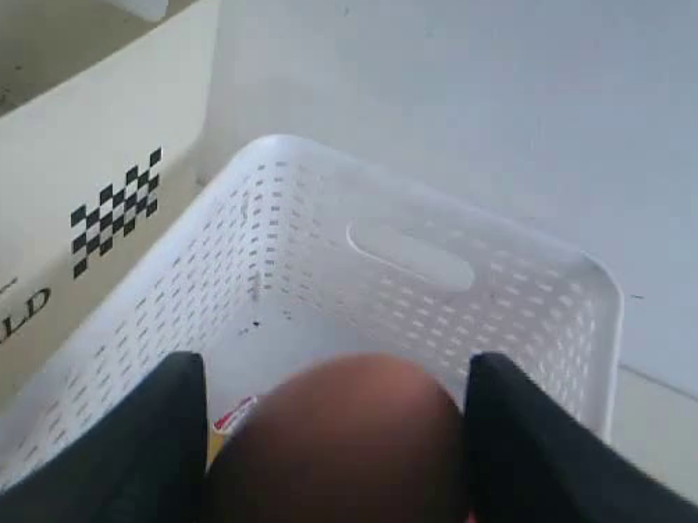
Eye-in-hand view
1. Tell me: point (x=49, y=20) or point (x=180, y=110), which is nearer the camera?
Point (x=180, y=110), I think.
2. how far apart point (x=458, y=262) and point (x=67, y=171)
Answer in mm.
That's roughly 146 mm.
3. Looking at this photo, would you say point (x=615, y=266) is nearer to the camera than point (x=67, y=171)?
No.
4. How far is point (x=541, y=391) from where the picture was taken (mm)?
The camera is 102 mm from point (x=541, y=391).
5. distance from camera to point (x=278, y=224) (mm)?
Approximately 287 mm.
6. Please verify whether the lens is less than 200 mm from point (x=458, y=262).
No.
